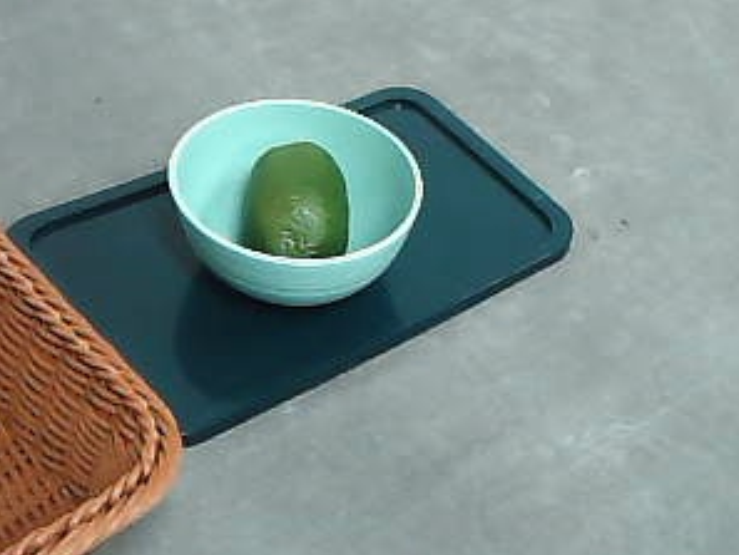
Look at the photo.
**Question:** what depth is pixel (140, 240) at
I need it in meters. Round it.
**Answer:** 0.59 m

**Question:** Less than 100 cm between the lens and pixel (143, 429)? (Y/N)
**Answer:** Y

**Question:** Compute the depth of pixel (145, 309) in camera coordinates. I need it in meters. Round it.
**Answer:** 0.55 m

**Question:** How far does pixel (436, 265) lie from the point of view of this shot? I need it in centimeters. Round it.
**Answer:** 59 cm

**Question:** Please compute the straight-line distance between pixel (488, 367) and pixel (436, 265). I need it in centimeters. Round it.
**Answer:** 7 cm

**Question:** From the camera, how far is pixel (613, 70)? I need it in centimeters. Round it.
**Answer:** 74 cm

